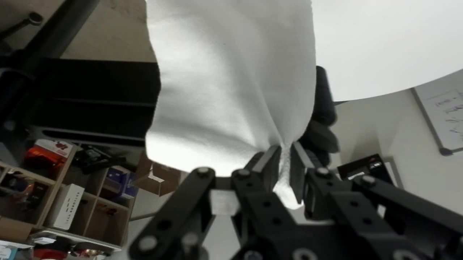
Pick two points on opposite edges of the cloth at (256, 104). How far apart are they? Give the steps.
Actual size: about 10.5 cm
Endpoints: (156, 104), (313, 104)
Size in the image = 313 - 156 = 157 px
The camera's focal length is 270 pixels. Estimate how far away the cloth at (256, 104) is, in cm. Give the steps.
Depth = focal length * actual size / size in the image = 270 * 10.5 / 157 = 18.1 cm
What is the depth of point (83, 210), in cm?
224.1
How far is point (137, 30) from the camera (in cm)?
152.5
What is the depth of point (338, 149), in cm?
20.5
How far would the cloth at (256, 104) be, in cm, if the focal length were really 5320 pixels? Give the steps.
Depth = focal length * actual size / size in the image = 5320 * 10.5 / 157 = 355.8 cm
